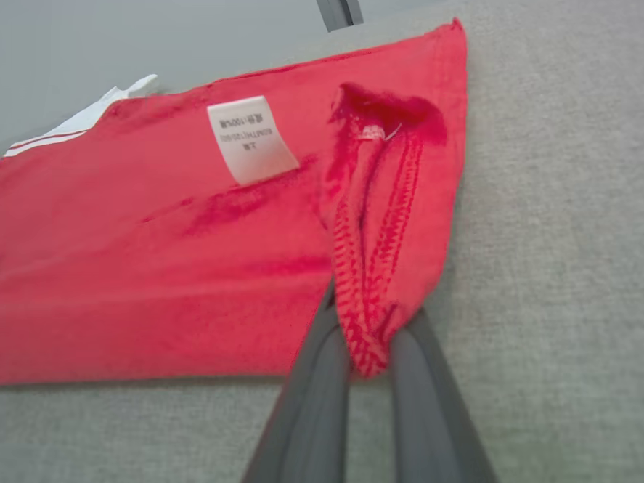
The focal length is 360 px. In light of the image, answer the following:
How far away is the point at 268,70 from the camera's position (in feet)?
0.877

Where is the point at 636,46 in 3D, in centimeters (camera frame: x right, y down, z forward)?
(16.1, -10.2, 15.4)

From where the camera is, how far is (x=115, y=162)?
25.6 cm

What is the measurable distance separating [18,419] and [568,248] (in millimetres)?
228

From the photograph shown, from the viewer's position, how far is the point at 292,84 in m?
0.244

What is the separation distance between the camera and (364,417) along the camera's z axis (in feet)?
0.347

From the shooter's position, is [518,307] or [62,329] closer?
[518,307]

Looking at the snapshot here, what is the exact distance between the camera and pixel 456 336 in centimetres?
10.7

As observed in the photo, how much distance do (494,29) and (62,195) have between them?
30.2 cm

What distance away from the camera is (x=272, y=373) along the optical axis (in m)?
0.122

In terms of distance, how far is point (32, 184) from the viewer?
11.12 inches

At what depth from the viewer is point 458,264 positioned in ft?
0.395

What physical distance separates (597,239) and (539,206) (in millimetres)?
23

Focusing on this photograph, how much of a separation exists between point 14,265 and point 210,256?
13.3cm

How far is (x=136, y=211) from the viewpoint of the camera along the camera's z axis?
204 millimetres

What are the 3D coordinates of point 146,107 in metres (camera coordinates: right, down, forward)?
(-0.135, -0.104, 0.293)

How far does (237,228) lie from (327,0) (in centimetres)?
54.9

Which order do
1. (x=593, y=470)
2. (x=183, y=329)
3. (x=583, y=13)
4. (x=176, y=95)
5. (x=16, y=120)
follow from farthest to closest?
(x=16, y=120) > (x=176, y=95) > (x=583, y=13) > (x=183, y=329) > (x=593, y=470)

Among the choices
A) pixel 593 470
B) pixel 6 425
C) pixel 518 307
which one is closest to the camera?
pixel 593 470

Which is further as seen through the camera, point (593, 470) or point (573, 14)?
point (573, 14)

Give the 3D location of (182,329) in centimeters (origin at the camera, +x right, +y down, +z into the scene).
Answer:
(-5.1, 3.2, 13.9)

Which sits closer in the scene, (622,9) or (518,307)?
(518,307)

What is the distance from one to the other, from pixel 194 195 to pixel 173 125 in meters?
0.102
